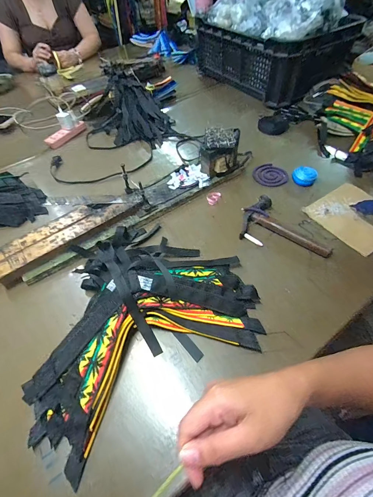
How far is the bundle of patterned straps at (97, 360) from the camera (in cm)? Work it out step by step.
Edge pixels: (28, 445), (244, 282)
Actual size ≈ 45.0 cm
Apparent size = √((244 - 28)² + (445 - 282)²) = 271 px
Focal length ≈ 250 px
Depth = focal length · actual size / apparent size = 250 · 45.0 / 271 = 41.5 cm
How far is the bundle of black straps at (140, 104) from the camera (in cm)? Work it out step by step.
Edge pixels: (102, 66), (161, 145)
Actual size ≈ 32.1 cm
Apparent size = √((161 - 102)² + (145 - 66)²) = 99 px
Depth = focal length · actual size / apparent size = 250 · 32.1 / 99 = 81.1 cm
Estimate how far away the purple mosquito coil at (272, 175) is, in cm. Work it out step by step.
Edge pixels: (252, 175), (288, 175)
Actual size ≈ 9.4 cm
Apparent size = 288 - 252 = 36 px
Depth = focal length · actual size / apparent size = 250 · 9.4 / 36 = 65.3 cm
